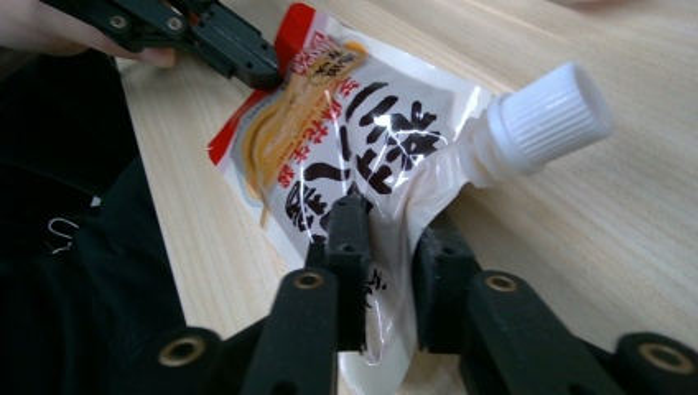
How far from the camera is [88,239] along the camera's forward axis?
0.315 metres

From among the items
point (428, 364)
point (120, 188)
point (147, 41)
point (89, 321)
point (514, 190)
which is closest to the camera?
point (428, 364)

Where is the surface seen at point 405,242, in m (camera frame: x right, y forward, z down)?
(0.014, 0.086, 0.011)

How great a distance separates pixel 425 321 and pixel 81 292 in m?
0.307

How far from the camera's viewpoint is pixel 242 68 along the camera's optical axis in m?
0.164

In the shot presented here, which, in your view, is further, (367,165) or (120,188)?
(120,188)

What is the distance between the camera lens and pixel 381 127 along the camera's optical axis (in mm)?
113

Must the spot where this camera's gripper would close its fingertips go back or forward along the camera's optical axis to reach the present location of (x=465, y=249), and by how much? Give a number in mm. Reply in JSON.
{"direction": "back", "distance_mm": 40}

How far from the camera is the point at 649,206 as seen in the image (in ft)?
0.287

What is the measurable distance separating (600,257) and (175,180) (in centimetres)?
19.8

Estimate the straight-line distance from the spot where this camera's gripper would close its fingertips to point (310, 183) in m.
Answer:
0.026

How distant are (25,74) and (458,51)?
0.405 m

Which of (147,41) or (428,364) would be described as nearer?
(428,364)

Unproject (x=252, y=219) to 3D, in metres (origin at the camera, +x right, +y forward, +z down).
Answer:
(-0.042, 0.157, 0.010)

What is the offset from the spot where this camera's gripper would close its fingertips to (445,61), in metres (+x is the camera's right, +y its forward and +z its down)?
(0.028, 0.023, -0.058)

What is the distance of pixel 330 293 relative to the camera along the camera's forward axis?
0.064 metres

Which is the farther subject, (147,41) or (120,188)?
(120,188)

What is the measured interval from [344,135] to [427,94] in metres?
0.030

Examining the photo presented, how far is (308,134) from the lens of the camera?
0.130 metres

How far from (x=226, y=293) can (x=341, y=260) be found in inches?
3.81

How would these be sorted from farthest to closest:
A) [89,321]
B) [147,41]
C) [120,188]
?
[120,188], [89,321], [147,41]

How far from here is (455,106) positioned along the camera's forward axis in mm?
92

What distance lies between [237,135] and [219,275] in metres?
0.065

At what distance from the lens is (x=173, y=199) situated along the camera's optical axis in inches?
7.69

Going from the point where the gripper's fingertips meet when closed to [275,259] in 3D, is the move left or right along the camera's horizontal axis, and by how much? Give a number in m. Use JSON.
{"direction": "left", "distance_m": 0.038}

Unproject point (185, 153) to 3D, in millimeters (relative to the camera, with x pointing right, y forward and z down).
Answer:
(-95, 206, -25)

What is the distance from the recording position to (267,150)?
0.144 meters
